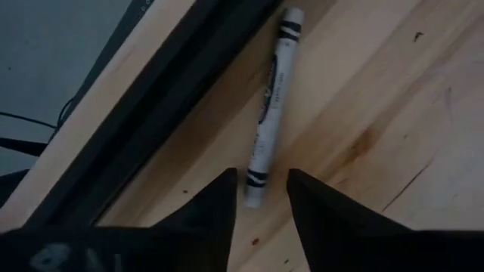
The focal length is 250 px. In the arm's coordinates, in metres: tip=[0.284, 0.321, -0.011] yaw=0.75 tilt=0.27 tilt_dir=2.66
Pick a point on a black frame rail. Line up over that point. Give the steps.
Black frame rail: pixel (174, 98)
Where the gripper would land: (266, 180)
Gap right in the picture ≈ -0.030 m
Gap up in the picture ≈ 0.034 m
Picture right, in the arm's axes = (cos(yaw), sin(yaw)) = (cos(0.75), sin(0.75)) = (0.732, 0.682)
Picture up, in the arm's axes = (-sin(yaw), cos(yaw)) = (-0.682, 0.732)
Move = gap right × picture right + gap up × picture up = -0.030 × (0.732, 0.682) + 0.034 × (-0.682, 0.732) = (-0.045, 0.004) m
New position = tip + move = (0.284, 0.321) + (-0.045, 0.004) = (0.239, 0.325) m
Distance to move = √((-0.045)² + 0.004²) = 0.045 m
Lined up to begin with (within 0.02 m)? 0.045 ≥ 0.02, so no
